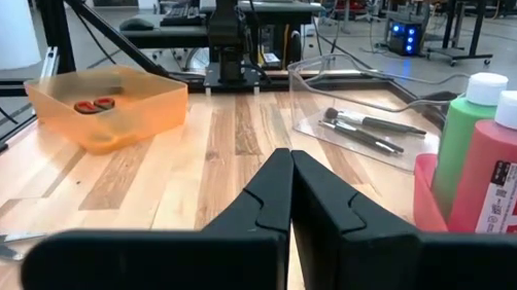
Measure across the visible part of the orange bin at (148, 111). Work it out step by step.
True size ≈ 26.4 cm
Edges: (40, 120), (186, 96)
Size in pixels = √((186 - 40)² + (120 - 96)²) = 148 px
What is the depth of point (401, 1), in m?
4.492
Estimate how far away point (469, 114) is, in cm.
28.0
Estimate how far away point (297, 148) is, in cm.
51.0
